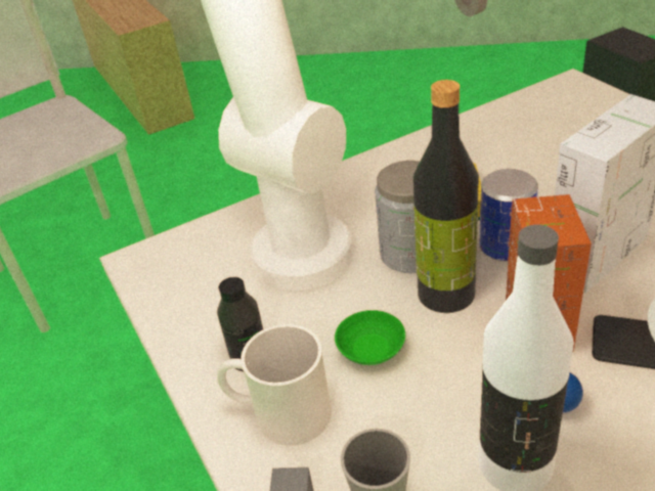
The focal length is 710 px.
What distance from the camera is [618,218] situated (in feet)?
2.883

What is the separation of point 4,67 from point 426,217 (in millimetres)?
1674

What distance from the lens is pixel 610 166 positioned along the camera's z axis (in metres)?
0.796

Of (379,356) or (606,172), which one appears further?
(379,356)

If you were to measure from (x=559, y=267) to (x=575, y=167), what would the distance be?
14.0 cm

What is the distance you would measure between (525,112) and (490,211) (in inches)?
16.87

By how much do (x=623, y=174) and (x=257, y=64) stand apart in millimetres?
444

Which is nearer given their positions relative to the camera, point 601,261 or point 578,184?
point 578,184

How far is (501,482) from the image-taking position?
70.1cm

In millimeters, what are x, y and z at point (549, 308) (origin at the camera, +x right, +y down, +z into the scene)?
(181, 51, 576)

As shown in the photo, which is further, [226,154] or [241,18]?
[226,154]

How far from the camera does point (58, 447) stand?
1737 millimetres

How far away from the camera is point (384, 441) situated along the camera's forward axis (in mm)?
688

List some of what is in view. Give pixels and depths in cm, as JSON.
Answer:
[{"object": "box", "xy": [615, 178], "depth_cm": 82.0}, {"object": "bottle", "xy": [525, 372], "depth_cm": 59.1}, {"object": "can", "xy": [499, 208], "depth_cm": 91.9}]

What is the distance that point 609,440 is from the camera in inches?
29.20

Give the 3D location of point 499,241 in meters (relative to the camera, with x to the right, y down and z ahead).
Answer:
(0.233, -0.005, 0.953)

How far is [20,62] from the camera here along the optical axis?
2.075 m

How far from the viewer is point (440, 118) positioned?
762 millimetres
